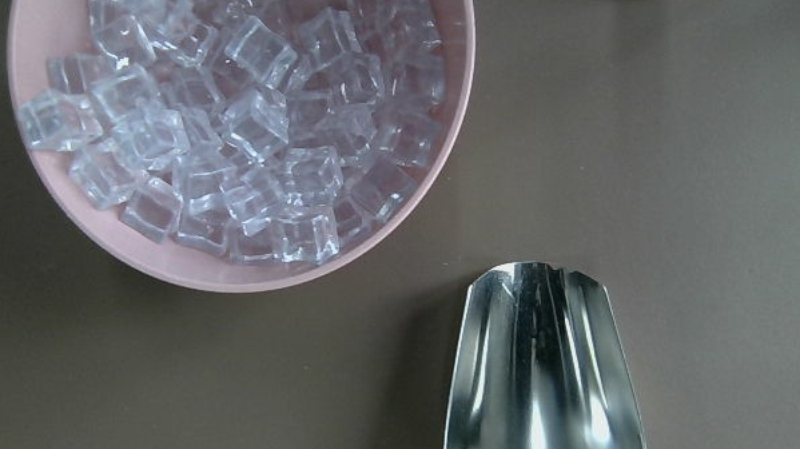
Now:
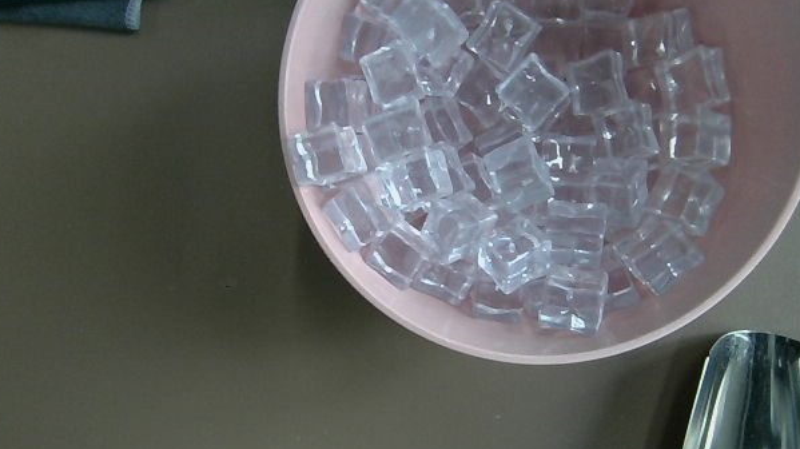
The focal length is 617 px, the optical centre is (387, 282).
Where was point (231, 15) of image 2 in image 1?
hidden
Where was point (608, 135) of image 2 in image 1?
[343, 87]
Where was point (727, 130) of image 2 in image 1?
[439, 70]
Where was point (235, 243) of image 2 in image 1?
[51, 228]
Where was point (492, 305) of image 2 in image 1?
[249, 253]
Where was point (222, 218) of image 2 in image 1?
[37, 205]
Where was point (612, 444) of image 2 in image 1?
[411, 383]
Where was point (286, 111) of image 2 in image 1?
[17, 84]
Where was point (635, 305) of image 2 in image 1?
[356, 234]
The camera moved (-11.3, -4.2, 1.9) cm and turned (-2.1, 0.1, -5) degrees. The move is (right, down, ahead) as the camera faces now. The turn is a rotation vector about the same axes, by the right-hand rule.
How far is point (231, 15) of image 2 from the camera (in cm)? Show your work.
Same point in image 1: hidden, so can't triangulate
Depth ≈ 34.2 cm
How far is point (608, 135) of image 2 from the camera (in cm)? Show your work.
Same point in image 1: (343, 87)
Lens distortion: small
Corrected for the turn = (343, 87) rotated by (2.1, -0.1, 5) degrees = (360, 59)
Disparity in x = 360 - 608 = -248 px
Pixels from centre = 360 - 387 = -27 px
Depth = (focal length · move right - pixels from centre · move ahead) / disparity = (617 · (-11.3) - (-27) · 1.9) / (-248) = (-6972.1 - (-51.3)) / (-248) = -6920.8 / (-248) = 27.9 cm
